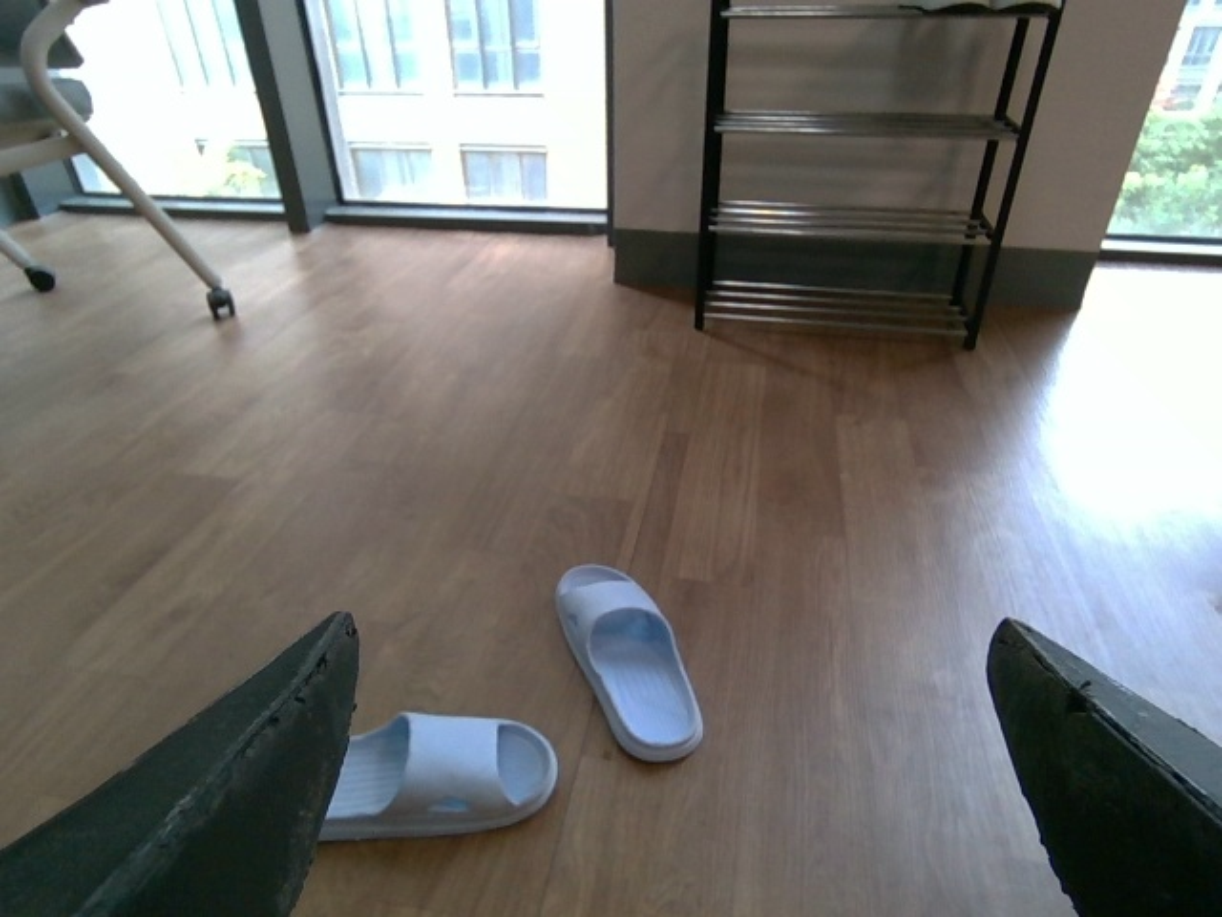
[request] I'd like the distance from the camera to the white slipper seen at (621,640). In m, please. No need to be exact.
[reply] 0.73 metres from the camera.
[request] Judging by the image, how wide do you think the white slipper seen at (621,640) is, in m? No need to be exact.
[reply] The white slipper seen at (621,640): about 0.09 metres.
